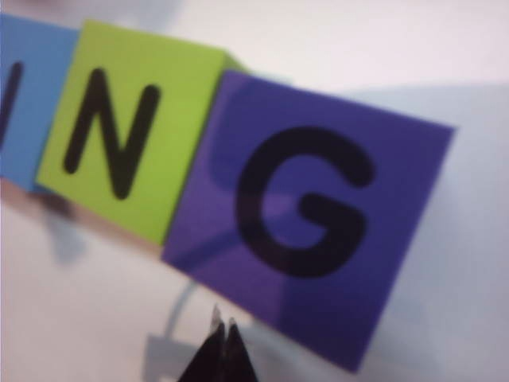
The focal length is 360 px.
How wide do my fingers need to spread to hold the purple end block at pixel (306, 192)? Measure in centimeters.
5.0 centimetres
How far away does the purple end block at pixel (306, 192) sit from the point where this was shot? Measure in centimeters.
7.5 centimetres
